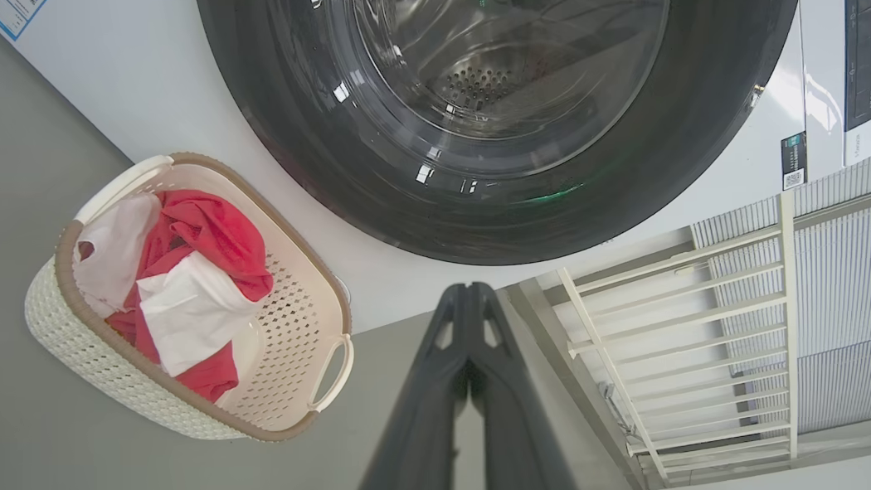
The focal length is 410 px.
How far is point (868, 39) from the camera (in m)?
0.32
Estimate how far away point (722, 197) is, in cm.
41.4
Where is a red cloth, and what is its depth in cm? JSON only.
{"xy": [203, 226], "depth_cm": 36.7}
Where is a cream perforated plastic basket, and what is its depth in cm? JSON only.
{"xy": [122, 375], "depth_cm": 34.0}
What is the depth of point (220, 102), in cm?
42.9
